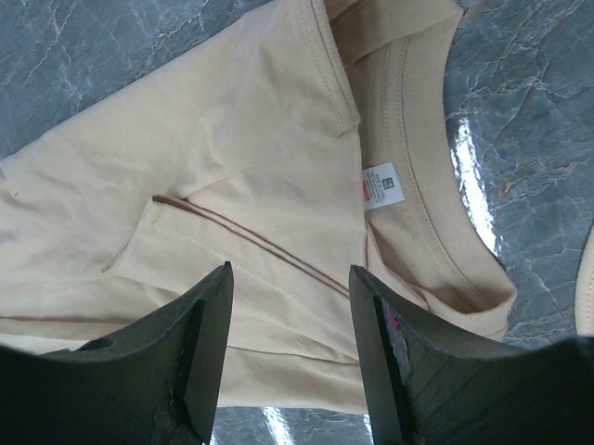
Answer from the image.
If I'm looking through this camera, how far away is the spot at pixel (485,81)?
From where the picture was taken, the spot at pixel (485,81) is about 18.2 centimetres away.
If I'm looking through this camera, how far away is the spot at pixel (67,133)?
From where the picture was taken, the spot at pixel (67,133) is about 26.5 centimetres away.
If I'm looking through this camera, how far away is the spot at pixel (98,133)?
From where the picture was taken, the spot at pixel (98,133) is about 25.6 centimetres away.
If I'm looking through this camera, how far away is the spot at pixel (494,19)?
From where the picture was taken, the spot at pixel (494,19) is about 17.3 centimetres away.
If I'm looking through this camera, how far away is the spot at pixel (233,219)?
From where the picture was taken, the spot at pixel (233,219) is about 23.9 centimetres away.
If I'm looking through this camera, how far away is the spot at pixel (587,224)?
From where the picture was taken, the spot at pixel (587,224) is about 18.8 centimetres away.
